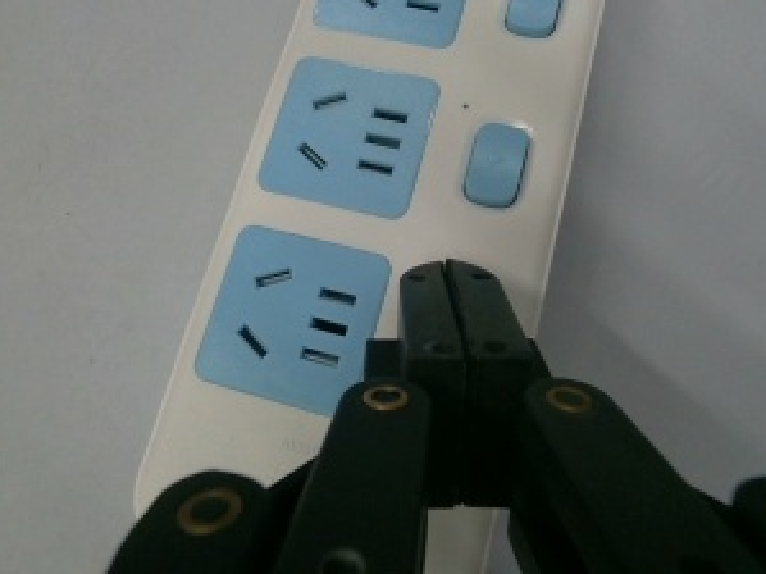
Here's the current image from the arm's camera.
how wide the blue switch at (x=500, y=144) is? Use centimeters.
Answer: 1.1 cm or so.
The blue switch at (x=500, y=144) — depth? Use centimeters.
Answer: It's roughly 11.7 cm from the lens.
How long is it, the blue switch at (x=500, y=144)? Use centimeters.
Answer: Estimated 1.8 cm.
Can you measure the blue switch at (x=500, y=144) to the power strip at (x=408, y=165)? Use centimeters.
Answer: ~2.0 cm
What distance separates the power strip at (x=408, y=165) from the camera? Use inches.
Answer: I'd say 4.6 in.
